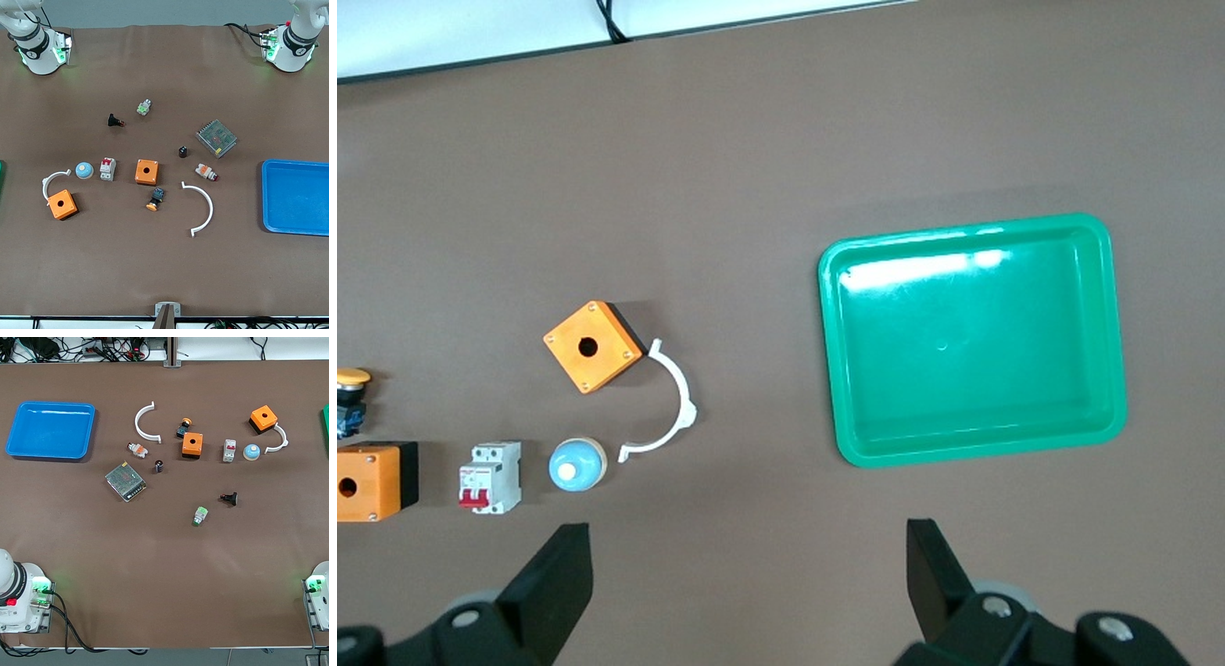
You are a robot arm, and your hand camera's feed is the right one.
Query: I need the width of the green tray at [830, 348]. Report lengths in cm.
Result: 34
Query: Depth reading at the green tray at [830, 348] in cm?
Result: 62
